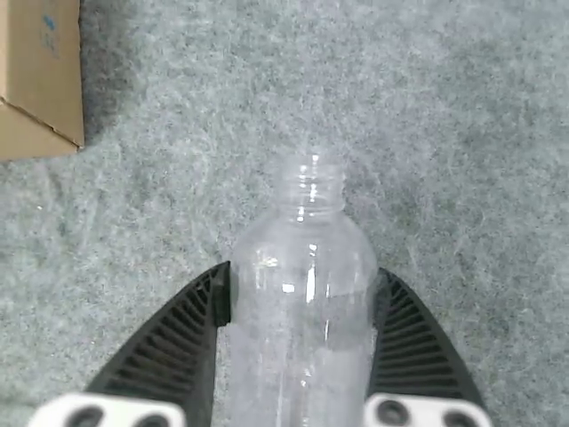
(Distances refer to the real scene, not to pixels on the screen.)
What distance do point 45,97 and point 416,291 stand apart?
171mm

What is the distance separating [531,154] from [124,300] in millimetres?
195

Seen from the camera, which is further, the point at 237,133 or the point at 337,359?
the point at 237,133

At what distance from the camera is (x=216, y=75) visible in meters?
0.192

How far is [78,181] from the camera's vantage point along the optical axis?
185mm

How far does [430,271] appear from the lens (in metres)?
0.178

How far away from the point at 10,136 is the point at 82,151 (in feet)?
0.104

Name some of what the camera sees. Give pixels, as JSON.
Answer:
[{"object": "clear bottle", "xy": [306, 257]}]

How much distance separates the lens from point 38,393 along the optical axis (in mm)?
172

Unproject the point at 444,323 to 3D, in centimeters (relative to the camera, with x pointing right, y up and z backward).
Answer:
(6.6, -4.7, -17.5)

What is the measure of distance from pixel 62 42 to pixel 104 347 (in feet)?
0.437

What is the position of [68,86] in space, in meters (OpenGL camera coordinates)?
(-0.098, 0.055, -0.175)

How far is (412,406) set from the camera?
3.05 inches

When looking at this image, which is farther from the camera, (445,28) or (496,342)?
(445,28)

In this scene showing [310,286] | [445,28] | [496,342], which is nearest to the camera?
[310,286]

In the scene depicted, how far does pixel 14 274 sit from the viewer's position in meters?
0.180

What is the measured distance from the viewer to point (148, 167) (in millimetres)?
186

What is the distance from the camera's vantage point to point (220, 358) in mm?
158
